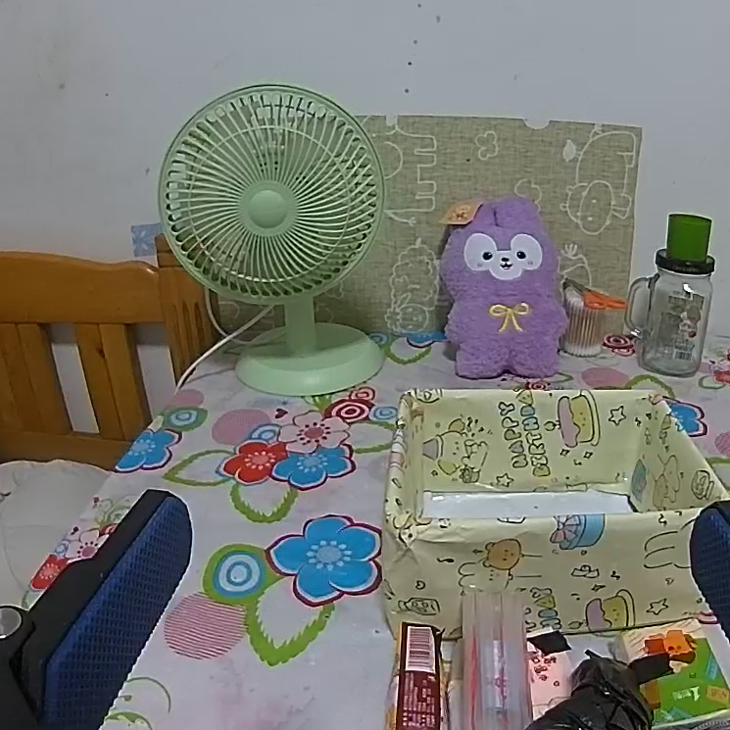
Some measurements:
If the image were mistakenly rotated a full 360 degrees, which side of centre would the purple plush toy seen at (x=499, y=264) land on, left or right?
right
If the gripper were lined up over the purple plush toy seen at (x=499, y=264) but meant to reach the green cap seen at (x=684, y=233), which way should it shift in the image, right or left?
right
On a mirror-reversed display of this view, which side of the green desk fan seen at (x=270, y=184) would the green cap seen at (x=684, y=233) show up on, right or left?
left
